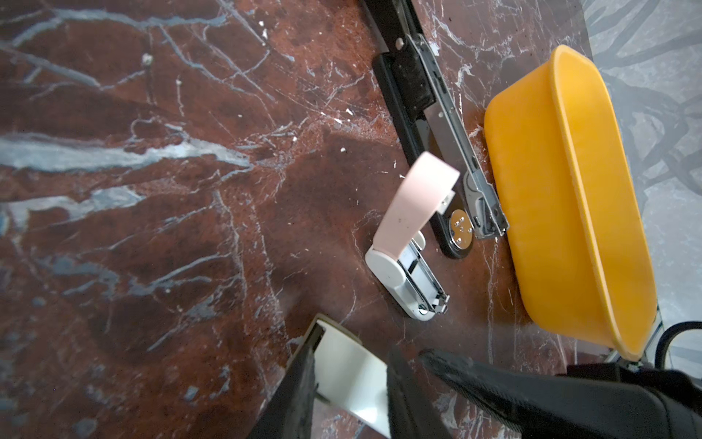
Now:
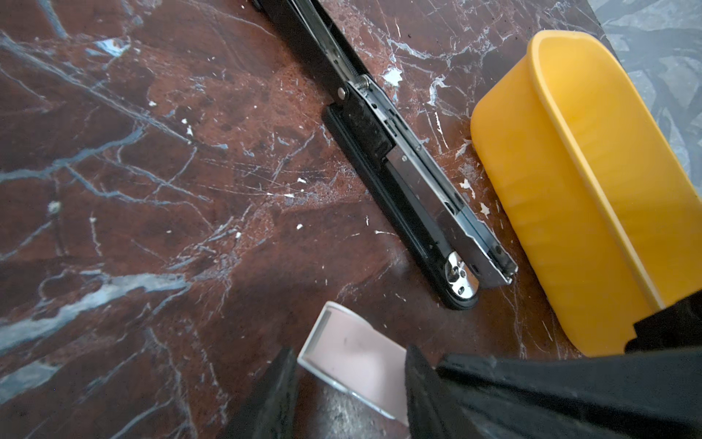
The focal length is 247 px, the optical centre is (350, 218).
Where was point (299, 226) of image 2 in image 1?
[343, 149]
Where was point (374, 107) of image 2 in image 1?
[424, 64]
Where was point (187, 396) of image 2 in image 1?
[242, 255]
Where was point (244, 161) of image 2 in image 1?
[306, 78]
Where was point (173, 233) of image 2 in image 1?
[243, 118]
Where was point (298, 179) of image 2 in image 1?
[347, 109]
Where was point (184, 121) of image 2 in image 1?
[261, 23]
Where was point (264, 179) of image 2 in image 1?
[320, 99]
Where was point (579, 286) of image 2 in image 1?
[545, 261]
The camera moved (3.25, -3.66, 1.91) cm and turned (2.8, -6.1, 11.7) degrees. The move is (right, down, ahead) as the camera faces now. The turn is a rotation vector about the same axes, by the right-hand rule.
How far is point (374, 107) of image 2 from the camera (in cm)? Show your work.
In image 1: (424, 64)
Lens distortion: small, but non-square pixels can throw off triangulation
Depth by eye ≈ 14.6 cm
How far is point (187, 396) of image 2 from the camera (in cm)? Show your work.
In image 1: (242, 255)
Lens distortion: small, but non-square pixels can throw off triangulation
Depth by eye ≈ 9.9 cm
